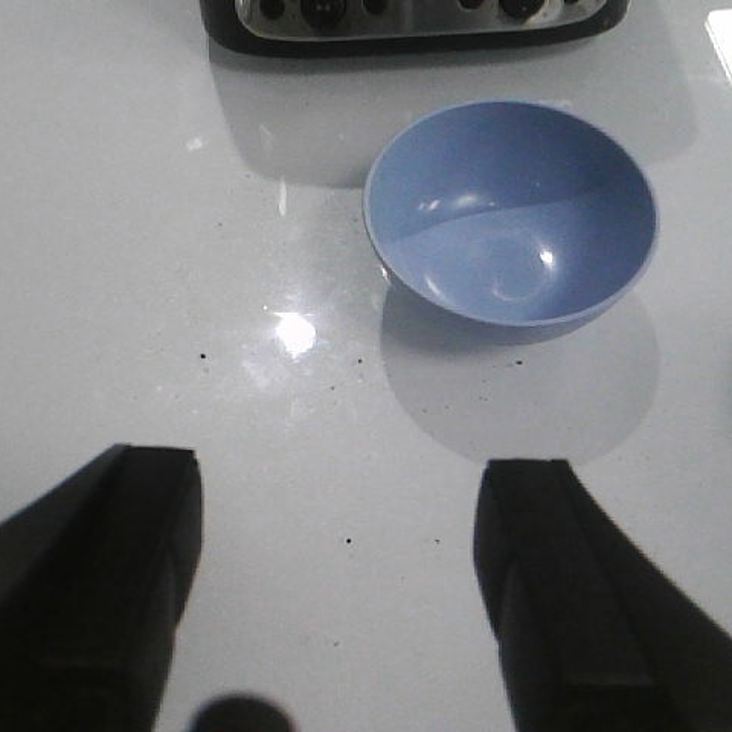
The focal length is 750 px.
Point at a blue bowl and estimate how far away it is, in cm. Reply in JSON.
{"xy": [507, 209], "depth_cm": 40.6}
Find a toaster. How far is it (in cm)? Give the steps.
Position in the image: (252, 26)
Edge pixels: (206, 28), (609, 28)
Size in pixels = 609 − 206 = 403 px
Physical size ≈ 24.5 cm
Distance from the camera = focal length × physical size / size in pixels = 750 × 24.5 / 403 = 45.6 cm
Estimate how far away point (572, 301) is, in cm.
36.8
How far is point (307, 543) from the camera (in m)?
0.323
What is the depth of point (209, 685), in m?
0.297
